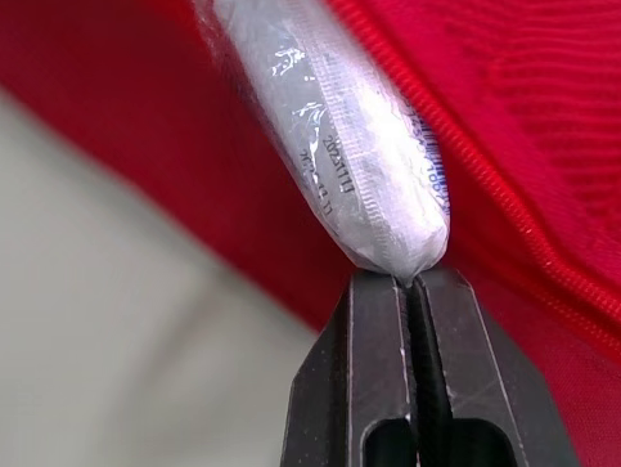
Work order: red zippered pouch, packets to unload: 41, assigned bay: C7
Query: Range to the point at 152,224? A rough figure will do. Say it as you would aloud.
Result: ten centimetres
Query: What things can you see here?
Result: I can see a printed plastic packet, red fabric with a zipper, a dark gripper and a pale surface.
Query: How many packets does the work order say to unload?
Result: The work order says to unload 41 packets.
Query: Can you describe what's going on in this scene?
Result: A dark two-jawed gripper is at the end of a shiny, crinkled plastic packet with printing on it. The packet lies against bright red fabric that has a zipper running along it. A pale, plain surface shows at the lower left.
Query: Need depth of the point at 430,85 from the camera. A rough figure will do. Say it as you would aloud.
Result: nine centimetres
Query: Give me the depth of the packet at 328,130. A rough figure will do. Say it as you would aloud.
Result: eight centimetres
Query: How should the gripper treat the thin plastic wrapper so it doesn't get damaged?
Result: Hold it gently but securely, and keep it from snagging on the zipper so the thin film doesn't tear.
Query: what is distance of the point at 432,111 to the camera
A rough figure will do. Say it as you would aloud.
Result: eight centimetres
